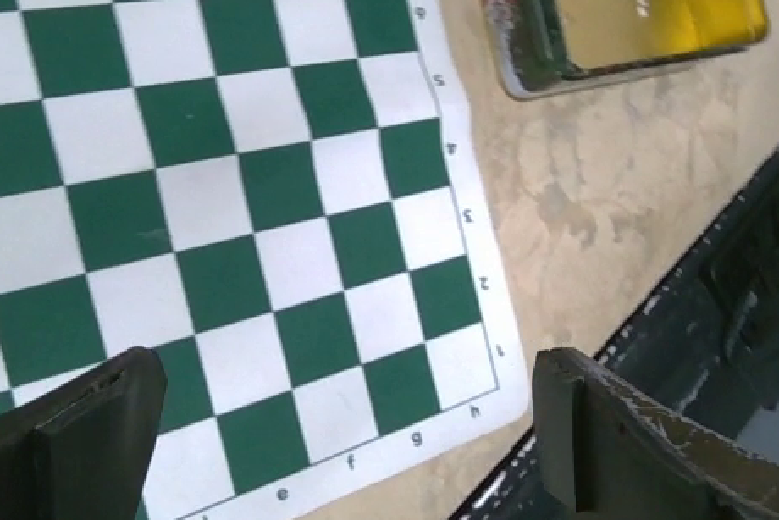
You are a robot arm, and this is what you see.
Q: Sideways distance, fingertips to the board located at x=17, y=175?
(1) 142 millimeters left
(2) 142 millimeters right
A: (1) 142 millimeters left
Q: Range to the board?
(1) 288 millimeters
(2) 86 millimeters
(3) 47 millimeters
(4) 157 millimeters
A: (1) 288 millimeters
